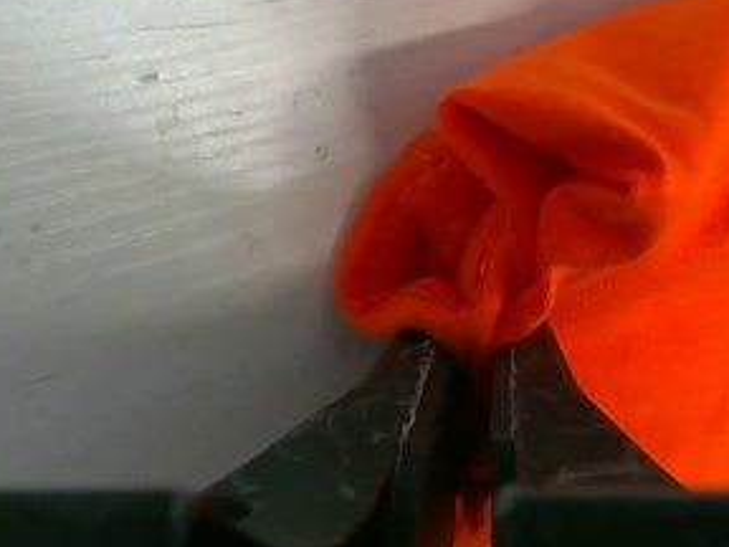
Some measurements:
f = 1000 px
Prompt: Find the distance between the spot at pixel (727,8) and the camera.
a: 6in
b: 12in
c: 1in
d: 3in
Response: a: 6in

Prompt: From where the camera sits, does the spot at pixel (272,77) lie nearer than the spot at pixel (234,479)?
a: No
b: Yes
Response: a: No

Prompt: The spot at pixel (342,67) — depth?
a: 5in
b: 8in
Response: a: 5in

